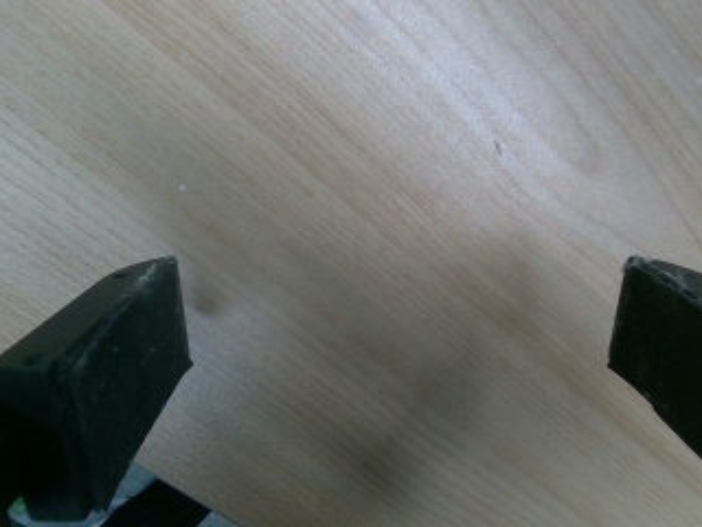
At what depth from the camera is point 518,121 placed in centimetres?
10.4

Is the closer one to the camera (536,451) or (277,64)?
(277,64)

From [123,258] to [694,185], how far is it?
0.13 metres

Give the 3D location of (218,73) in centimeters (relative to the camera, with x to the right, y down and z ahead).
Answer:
(-2.7, -3.9, 10.0)

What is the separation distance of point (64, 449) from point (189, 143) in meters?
0.07

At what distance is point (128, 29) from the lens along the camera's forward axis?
0.320 ft

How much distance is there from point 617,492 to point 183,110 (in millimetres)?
144

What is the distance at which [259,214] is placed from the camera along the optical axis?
0.11 metres

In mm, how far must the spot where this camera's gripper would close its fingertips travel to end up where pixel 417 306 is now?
4

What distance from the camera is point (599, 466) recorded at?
123 millimetres

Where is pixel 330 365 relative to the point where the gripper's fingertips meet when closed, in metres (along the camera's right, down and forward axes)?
(-0.019, 0.018, 0.002)

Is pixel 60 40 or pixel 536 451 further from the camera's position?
pixel 536 451

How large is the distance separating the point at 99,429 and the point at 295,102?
7.1 centimetres

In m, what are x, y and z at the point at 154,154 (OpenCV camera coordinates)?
(-0.041, -0.023, 0.103)

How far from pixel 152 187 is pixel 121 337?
0.04 m

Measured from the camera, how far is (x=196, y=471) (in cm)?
11.9

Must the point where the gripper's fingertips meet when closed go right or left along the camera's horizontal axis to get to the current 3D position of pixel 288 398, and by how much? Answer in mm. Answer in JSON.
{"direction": "left", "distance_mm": 29}

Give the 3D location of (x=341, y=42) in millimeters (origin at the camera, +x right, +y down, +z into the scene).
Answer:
(-2, -46, 99)

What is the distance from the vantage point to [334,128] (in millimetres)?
103

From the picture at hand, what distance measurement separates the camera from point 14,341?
11.1cm

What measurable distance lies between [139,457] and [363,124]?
0.10m

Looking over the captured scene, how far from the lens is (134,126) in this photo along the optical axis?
101 millimetres

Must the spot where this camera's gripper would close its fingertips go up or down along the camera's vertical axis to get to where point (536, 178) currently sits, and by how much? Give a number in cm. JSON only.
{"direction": "up", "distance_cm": 2.6}

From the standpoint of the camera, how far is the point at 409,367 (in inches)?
4.53
